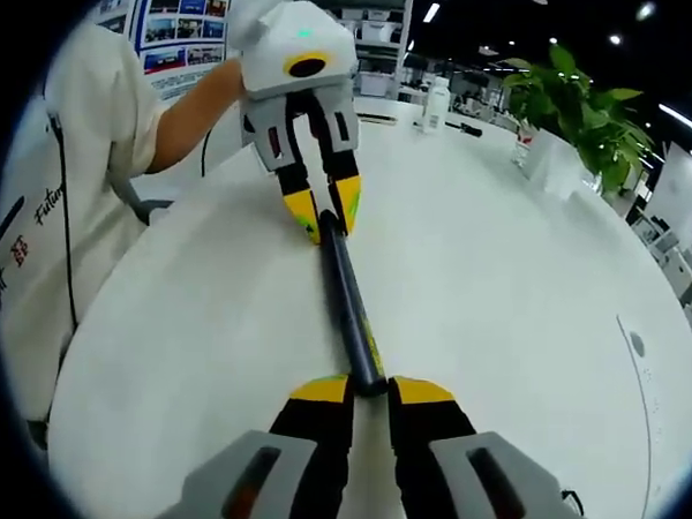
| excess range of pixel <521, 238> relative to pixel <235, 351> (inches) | 4.2 |
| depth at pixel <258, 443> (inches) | 1.9 |
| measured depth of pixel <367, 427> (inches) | 4.0 |
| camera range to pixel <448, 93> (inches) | 18.8 |
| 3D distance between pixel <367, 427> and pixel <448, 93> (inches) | 26.8 |
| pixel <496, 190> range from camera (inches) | 13.1 |
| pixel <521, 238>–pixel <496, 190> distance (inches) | 5.4 |
